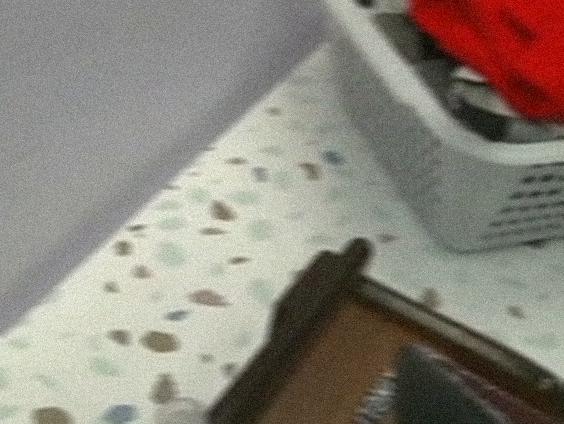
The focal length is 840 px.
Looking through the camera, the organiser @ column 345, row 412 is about 254 millimeters away.
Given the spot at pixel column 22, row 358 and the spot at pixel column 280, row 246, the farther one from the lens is the spot at pixel column 280, row 246.
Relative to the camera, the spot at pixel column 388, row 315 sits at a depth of 285 millimeters.
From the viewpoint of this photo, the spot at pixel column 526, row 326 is 473 millimeters away.
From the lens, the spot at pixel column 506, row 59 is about 427 millimeters away.
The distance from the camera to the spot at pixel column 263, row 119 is 600 millimeters.
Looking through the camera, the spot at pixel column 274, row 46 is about 633 millimeters away.
